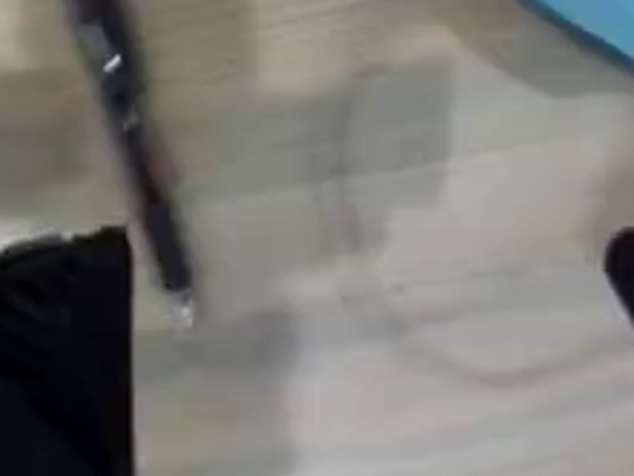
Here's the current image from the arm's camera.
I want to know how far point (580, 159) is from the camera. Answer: around 425 millimetres
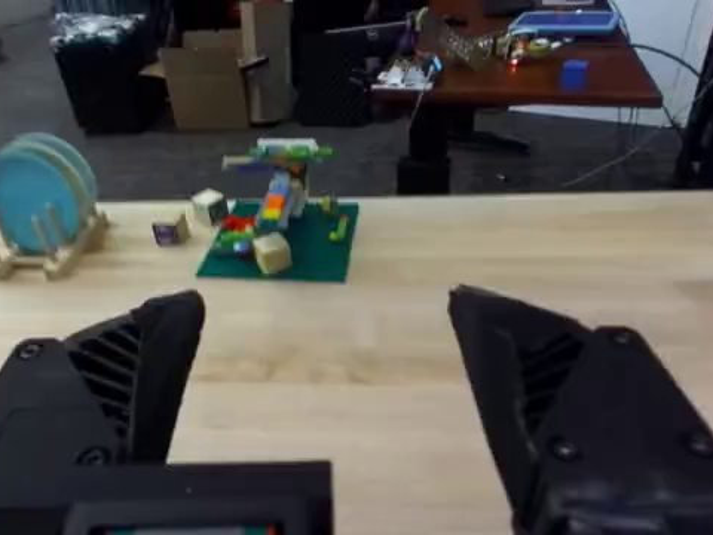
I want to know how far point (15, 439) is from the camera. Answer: around 110 millimetres
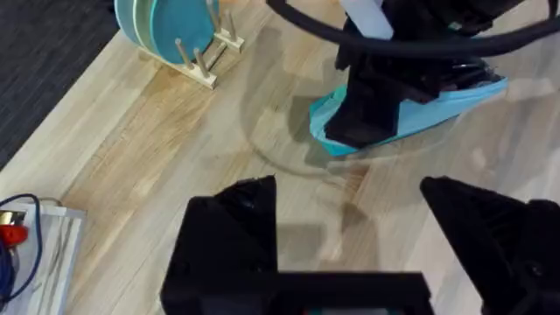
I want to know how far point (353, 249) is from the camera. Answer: around 388 millimetres
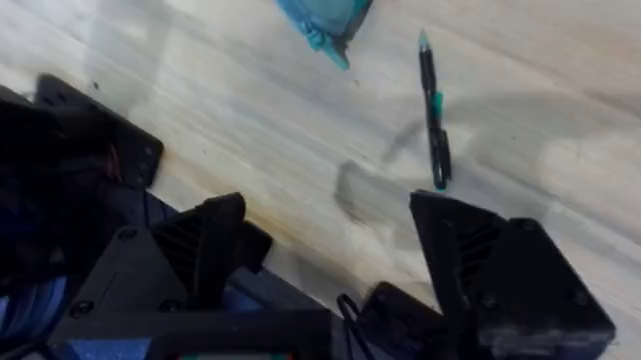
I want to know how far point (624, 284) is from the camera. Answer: around 314 millimetres
